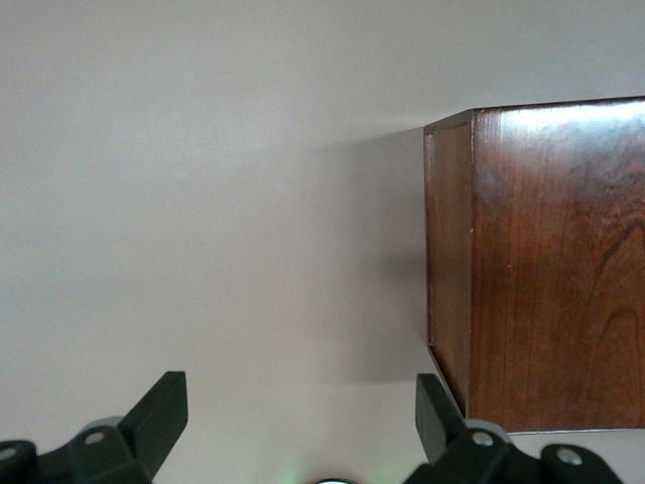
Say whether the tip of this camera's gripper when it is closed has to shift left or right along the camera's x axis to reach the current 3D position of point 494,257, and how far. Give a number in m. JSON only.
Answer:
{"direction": "right", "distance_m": 0.176}

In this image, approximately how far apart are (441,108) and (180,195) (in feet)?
1.334

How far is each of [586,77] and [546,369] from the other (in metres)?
0.409

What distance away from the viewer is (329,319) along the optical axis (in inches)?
24.76

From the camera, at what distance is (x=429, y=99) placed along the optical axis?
0.552 meters

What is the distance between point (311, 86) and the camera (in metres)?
0.555

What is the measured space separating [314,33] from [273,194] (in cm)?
23.1

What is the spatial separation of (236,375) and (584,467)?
24.65 inches

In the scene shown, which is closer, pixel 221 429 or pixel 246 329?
pixel 246 329

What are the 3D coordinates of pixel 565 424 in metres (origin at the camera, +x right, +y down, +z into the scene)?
(0.260, 0.192, 0.419)

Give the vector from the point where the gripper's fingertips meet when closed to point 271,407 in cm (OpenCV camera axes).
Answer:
(-8.3, 21.5, 50.4)

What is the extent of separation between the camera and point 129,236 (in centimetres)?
61.2

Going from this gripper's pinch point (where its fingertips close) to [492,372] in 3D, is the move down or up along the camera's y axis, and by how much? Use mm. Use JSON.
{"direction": "down", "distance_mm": 71}

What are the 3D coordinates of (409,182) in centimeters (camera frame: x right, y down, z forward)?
(12.4, -9.5, 57.8)

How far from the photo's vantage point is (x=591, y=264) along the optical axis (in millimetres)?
381

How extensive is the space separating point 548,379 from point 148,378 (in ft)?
1.976

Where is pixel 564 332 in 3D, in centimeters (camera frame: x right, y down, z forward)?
(24.5, 8.8, 39.7)

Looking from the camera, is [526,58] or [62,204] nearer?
[526,58]

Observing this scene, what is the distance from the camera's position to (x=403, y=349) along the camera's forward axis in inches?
25.02

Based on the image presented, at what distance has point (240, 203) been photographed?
59.5 cm

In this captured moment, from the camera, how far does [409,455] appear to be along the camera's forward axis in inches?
26.66

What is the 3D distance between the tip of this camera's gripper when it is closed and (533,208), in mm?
310

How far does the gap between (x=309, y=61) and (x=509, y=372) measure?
47.0 cm

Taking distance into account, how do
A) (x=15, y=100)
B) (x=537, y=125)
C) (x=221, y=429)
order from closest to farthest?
(x=537, y=125) < (x=15, y=100) < (x=221, y=429)

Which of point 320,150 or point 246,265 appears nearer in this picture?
point 320,150

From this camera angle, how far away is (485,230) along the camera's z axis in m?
0.377

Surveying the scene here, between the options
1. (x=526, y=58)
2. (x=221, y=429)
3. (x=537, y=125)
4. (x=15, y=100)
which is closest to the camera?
(x=537, y=125)
